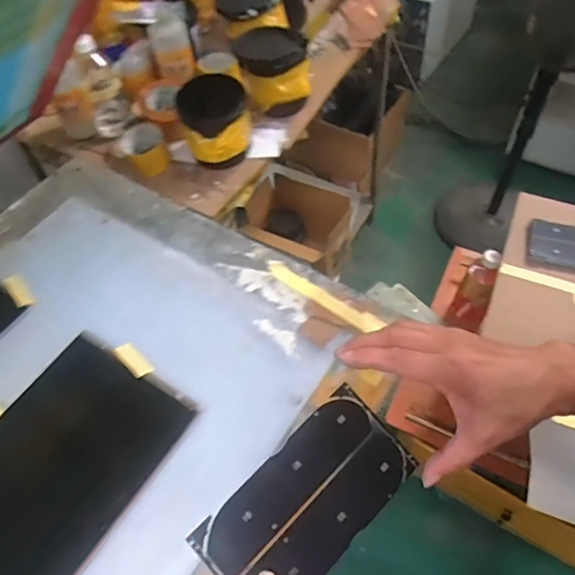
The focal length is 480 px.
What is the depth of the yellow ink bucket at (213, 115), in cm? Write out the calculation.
Endpoints: (213, 73), (213, 167)
True size ≈ 16.3 cm
Apparent size = 167 - 73 = 94 px
Depth = focal length × true size / apparent size = 480 × 16.3 / 94 = 83.2 cm
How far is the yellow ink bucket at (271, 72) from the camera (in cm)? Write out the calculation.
Endpoints: (271, 26), (271, 118)
True size ≈ 17.4 cm
Apparent size = 118 - 26 = 92 px
Depth = focal length × true size / apparent size = 480 × 17.4 / 92 = 90.8 cm
